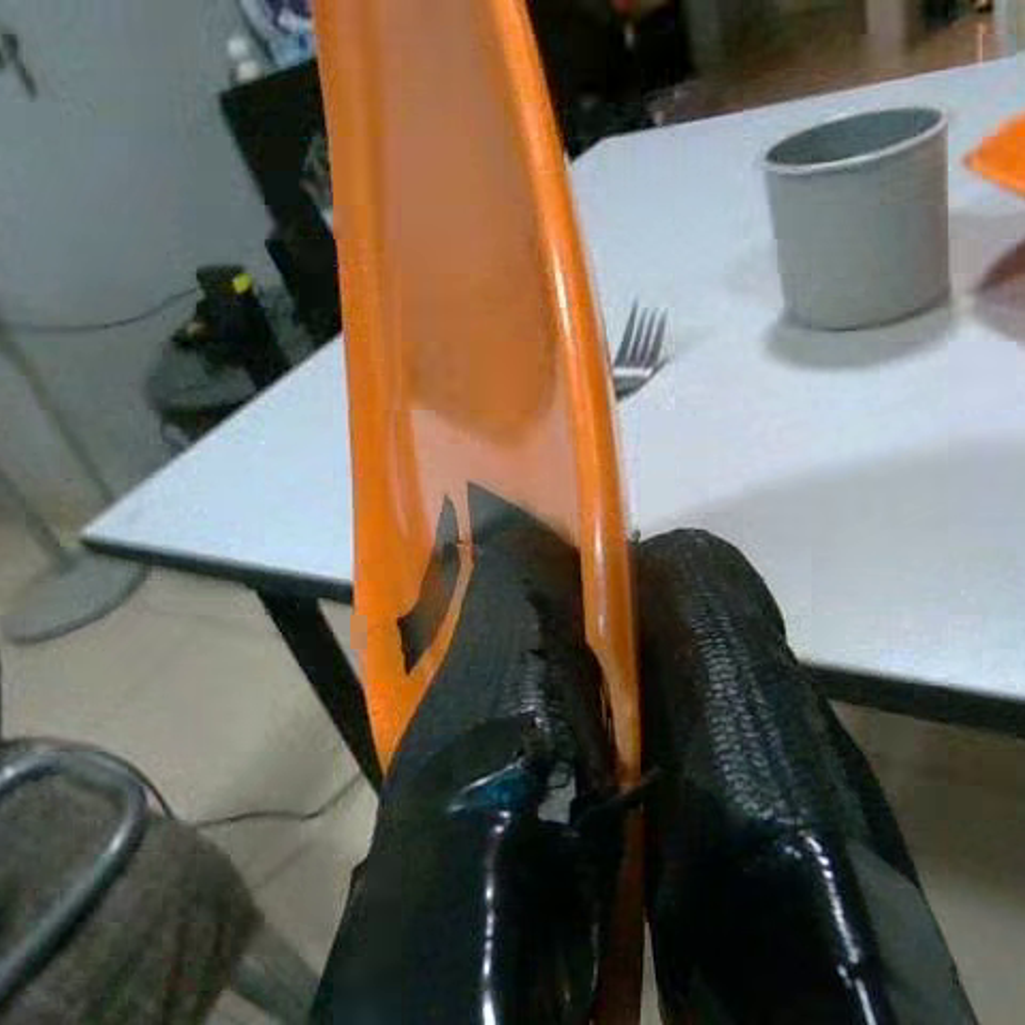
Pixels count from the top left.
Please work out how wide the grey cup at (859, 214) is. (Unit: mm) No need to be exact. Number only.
77

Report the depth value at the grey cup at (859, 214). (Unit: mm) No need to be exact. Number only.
390

